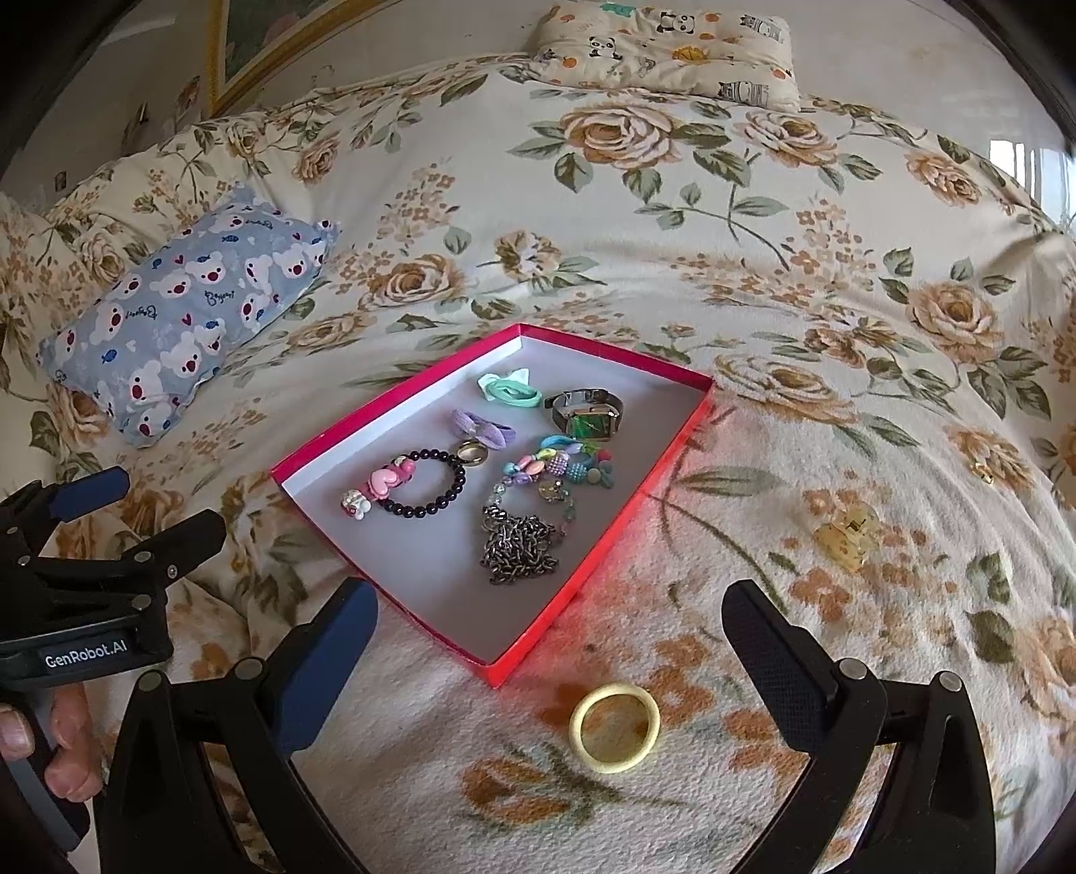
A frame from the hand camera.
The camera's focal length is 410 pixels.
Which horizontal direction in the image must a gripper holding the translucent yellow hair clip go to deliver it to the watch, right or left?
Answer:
Left
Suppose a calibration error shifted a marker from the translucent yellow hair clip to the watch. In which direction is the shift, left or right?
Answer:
Left
